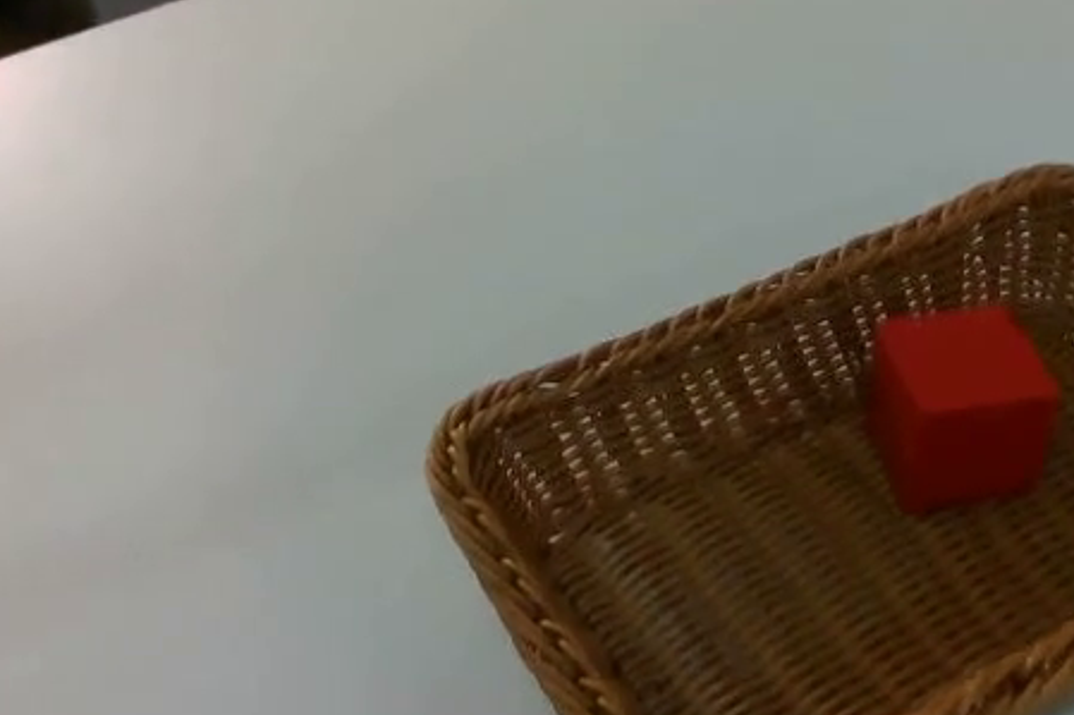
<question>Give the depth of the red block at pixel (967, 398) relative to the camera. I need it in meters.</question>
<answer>Maybe 0.480m.</answer>
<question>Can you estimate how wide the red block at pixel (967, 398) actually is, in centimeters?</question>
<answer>Somewhere near 7.0cm.</answer>
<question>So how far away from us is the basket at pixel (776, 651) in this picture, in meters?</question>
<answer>About 0.483m from the camera.</answer>
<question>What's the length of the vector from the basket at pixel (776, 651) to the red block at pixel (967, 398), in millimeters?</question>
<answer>They're about 105mm apart.</answer>
